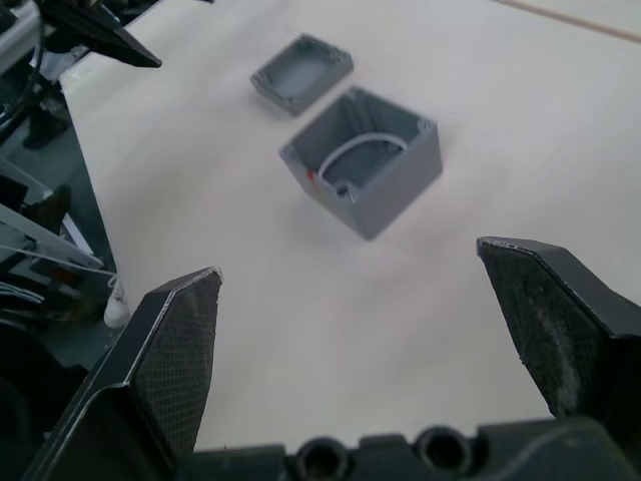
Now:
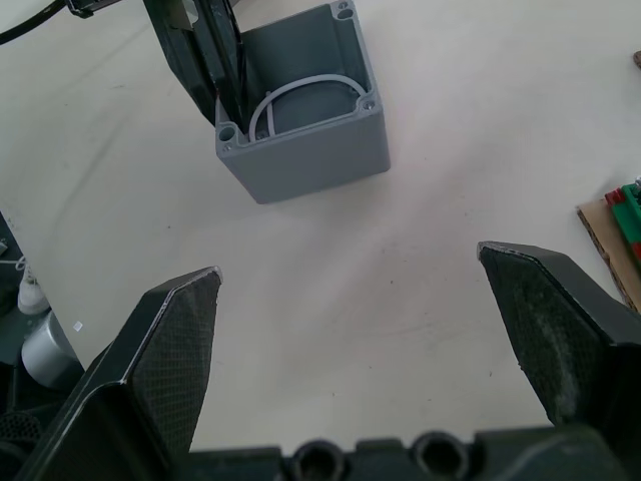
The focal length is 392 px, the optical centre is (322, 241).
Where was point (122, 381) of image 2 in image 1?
on the gripper
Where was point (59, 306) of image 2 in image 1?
hidden
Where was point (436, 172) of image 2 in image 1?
[462, 285]
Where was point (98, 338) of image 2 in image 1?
hidden
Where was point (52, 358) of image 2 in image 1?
hidden
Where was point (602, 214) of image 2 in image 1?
hidden
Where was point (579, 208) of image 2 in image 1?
hidden
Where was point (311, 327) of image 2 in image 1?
[338, 405]
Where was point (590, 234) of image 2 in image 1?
hidden
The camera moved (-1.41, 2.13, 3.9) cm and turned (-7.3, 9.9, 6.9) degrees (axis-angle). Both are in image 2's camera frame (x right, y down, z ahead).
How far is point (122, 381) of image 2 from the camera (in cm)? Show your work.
Same point in image 1: it moves with the camera, so can't triangulate
Depth by eye ≈ 5.8 cm
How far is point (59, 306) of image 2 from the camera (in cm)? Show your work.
Same point in image 1: hidden, so can't triangulate
Depth by eye ≈ 20.3 cm
